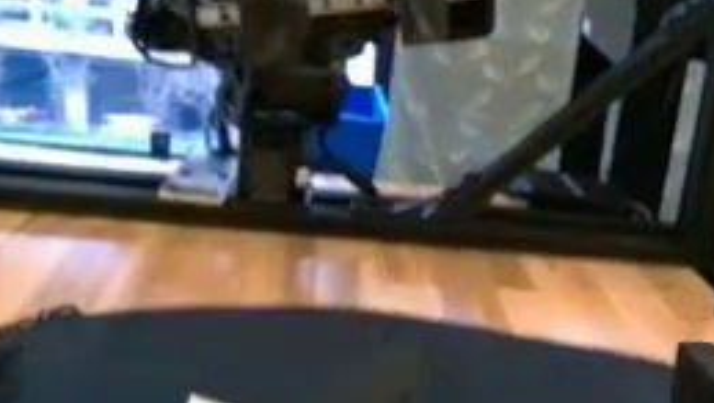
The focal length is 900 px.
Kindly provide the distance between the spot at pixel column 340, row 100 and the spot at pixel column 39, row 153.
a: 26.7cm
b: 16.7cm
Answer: a: 26.7cm
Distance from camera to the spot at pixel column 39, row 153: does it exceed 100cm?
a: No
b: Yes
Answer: a: No
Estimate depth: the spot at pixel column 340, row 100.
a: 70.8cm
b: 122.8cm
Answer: a: 70.8cm
